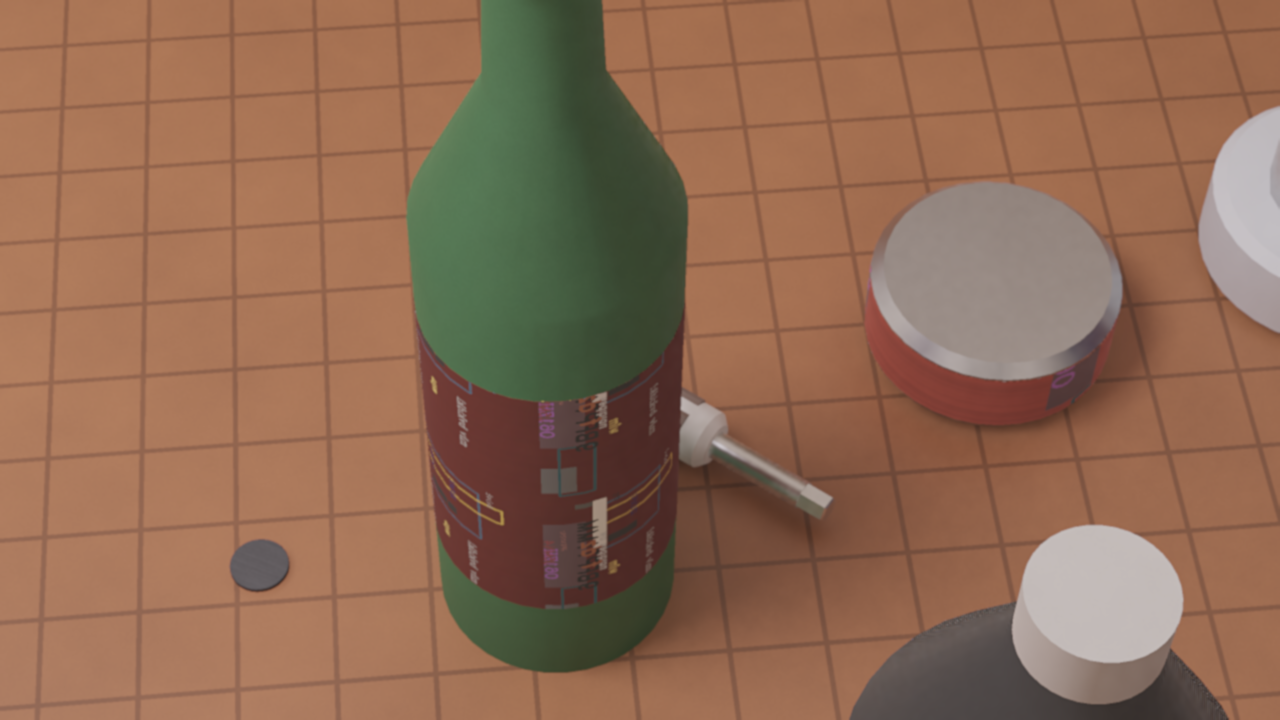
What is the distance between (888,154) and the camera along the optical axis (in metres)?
0.967

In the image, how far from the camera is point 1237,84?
989mm

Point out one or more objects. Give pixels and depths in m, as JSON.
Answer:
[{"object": "coin", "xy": [259, 565], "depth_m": 0.859}]

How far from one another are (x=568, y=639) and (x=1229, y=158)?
0.966ft

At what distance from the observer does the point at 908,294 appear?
0.885 m

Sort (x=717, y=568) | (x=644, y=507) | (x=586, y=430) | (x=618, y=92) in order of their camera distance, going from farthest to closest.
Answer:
(x=717, y=568) > (x=644, y=507) > (x=586, y=430) > (x=618, y=92)

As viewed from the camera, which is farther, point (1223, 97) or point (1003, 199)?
point (1223, 97)

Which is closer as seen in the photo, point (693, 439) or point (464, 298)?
point (464, 298)

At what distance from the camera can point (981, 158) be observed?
3.172 ft

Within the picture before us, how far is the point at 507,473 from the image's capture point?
0.750m

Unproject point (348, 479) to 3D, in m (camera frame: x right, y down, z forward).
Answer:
(-0.097, 0.040, 0.881)

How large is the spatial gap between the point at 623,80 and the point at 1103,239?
7.69 inches

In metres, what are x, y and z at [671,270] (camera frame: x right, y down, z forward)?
(0.008, -0.024, 0.703)

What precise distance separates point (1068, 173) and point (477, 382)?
32.4 cm

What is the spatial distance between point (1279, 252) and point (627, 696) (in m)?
0.271

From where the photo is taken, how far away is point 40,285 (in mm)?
928

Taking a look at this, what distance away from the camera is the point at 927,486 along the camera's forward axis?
0.882m

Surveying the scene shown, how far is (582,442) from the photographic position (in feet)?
2.413
